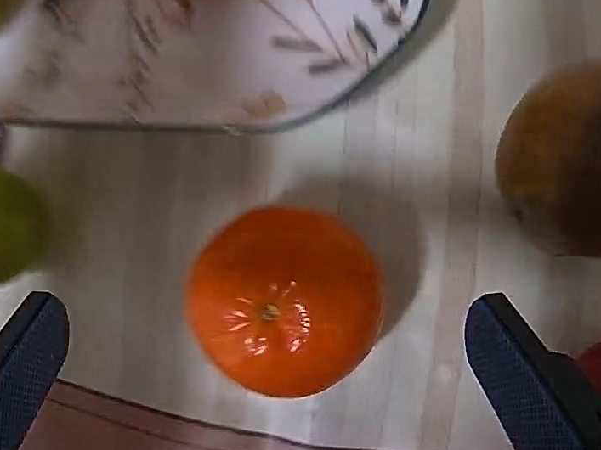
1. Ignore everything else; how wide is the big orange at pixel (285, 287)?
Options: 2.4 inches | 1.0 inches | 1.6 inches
2.4 inches
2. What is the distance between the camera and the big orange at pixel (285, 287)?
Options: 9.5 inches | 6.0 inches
6.0 inches
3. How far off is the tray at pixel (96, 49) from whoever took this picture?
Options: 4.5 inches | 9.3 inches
9.3 inches
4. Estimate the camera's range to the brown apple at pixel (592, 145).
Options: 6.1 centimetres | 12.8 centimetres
12.8 centimetres
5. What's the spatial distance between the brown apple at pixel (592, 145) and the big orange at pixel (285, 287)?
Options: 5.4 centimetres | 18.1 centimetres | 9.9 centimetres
9.9 centimetres
